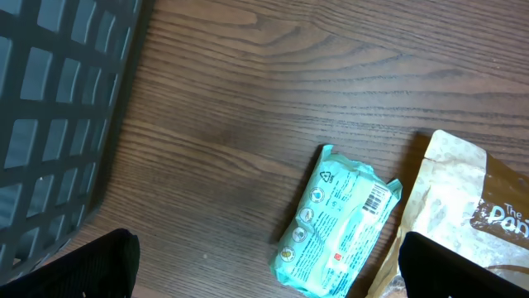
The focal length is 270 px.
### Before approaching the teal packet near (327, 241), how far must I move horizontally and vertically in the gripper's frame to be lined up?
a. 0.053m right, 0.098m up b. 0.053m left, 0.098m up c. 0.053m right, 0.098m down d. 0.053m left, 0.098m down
c. 0.053m right, 0.098m down

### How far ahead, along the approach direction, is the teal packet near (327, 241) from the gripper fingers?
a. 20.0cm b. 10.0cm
b. 10.0cm

